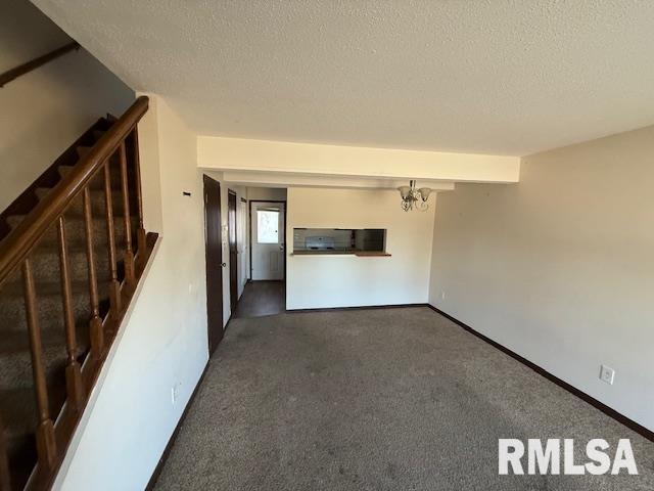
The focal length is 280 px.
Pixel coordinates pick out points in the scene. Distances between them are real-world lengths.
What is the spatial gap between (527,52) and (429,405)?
7.83 feet

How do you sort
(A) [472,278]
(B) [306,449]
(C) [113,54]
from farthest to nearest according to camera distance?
(A) [472,278]
(B) [306,449]
(C) [113,54]

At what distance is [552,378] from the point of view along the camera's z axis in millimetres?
2648

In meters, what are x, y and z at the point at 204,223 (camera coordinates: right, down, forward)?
(-1.15, -0.21, 2.62)

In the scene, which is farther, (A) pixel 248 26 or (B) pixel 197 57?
(B) pixel 197 57

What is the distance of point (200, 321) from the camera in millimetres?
2549

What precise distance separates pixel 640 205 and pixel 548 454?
1863mm

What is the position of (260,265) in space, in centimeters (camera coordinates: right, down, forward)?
(-154, 46, 643)

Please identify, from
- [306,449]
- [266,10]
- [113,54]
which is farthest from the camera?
[306,449]

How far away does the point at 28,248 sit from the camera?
0.80m

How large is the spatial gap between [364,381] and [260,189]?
4612mm

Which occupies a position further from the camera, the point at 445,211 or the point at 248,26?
the point at 445,211

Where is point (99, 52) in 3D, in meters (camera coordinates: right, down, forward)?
(-0.94, -0.80, 1.15)

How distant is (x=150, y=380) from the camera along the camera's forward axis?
62.3 inches

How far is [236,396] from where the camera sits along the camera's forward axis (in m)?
2.35

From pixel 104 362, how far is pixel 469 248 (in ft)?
12.9

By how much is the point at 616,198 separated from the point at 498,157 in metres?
1.07

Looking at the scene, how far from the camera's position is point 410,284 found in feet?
15.7

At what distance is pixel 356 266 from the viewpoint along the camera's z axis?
4574mm

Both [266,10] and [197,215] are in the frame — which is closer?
[266,10]

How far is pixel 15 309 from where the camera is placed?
129 cm

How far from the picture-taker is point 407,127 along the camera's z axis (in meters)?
2.00

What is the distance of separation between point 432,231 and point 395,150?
2408 millimetres
